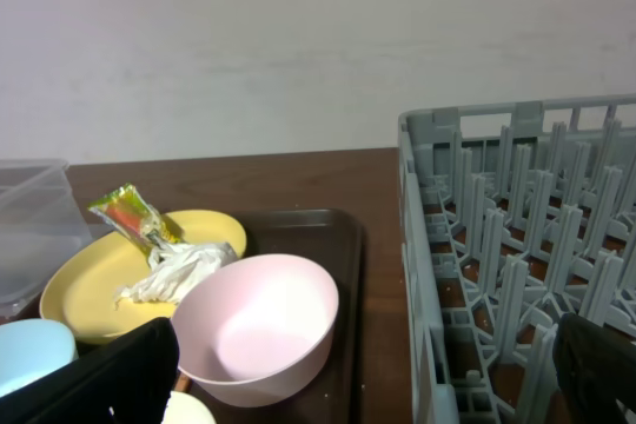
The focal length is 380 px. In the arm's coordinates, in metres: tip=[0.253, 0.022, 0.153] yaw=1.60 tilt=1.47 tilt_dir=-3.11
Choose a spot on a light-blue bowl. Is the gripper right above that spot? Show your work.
Light-blue bowl: pixel (30, 345)
Where the gripper would land: below the picture
Error right in the picture ≈ -0.253 m
Error up in the picture ≈ 0.122 m
Picture right, in the arm's axes = (cos(yaw), sin(yaw)) = (cos(1.60), sin(1.60)) = (-0.029, 1.000)
Picture up, in the arm's axes = (-sin(yaw), cos(yaw)) = (-1.000, -0.029)
Move = error right × picture right + error up × picture up = -0.253 × (-0.029, 1.000) + 0.122 × (-1.000, -0.029) = (-0.115, -0.257) m
New position = tip + move = (0.253, 0.022) + (-0.115, -0.257) = (0.138, -0.235) m
Distance to move = √((-0.115)² + (-0.257)²) = 0.282 m
Lined up (within 0.02 m)? 0.282 ≥ 0.02, so no
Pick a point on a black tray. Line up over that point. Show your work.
Black tray: pixel (316, 234)
Where the gripper would land: below the picture
Error right in the picture ≈ -0.064 m
Error up in the picture ≈ 0.284 m
Picture right, in the arm's axes = (cos(yaw), sin(yaw)) = (cos(1.60), sin(1.60)) = (-0.029, 1.000)
Picture up, in the arm's axes = (-sin(yaw), cos(yaw)) = (-1.000, -0.029)
Move = error right × picture right + error up × picture up = -0.064 × (-0.029, 1.000) + 0.284 × (-1.000, -0.029) = (-0.282, -0.072) m
New position = tip + move = (0.253, 0.022) + (-0.282, -0.072) = (-0.029, -0.050) m
Distance to move = √((-0.282)² + (-0.072)²) = 0.291 m
Lined up before the move (within 0.02 m)? 0.291 ≥ 0.02, so no
